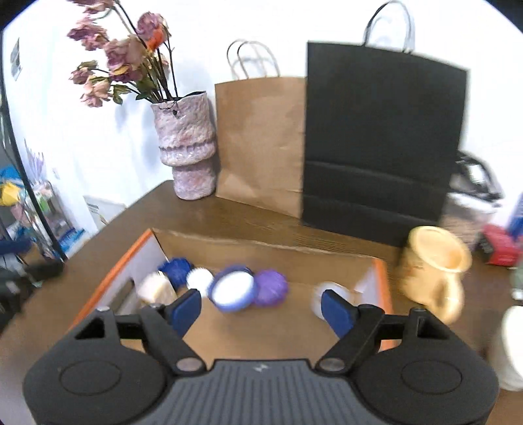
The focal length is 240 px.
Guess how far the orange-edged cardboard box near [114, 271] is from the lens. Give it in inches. roughly 11 inches
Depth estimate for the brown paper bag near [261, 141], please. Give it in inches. roughly 17 inches
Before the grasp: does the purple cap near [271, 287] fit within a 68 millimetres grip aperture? yes
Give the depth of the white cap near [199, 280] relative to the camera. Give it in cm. roughly 33 centimetres
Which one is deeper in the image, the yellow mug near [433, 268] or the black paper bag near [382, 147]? the black paper bag
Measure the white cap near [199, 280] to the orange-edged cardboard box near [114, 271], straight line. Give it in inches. roughly 5 inches
